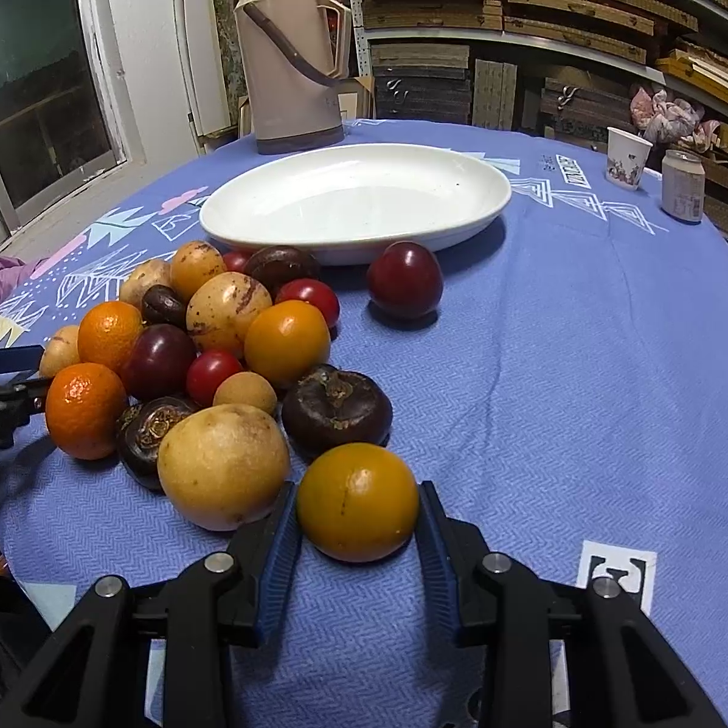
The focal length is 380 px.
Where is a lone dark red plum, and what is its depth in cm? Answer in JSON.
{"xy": [405, 280], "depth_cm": 17.5}
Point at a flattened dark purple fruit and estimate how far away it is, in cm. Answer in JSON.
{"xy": [336, 409], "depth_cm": 13.6}
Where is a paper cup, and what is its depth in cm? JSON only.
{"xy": [628, 156], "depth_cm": 32.9}
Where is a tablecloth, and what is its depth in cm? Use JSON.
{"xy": [636, 377], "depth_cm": 15.7}
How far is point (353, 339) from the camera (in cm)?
19.2
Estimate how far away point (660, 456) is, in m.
0.13
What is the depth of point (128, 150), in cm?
106.1
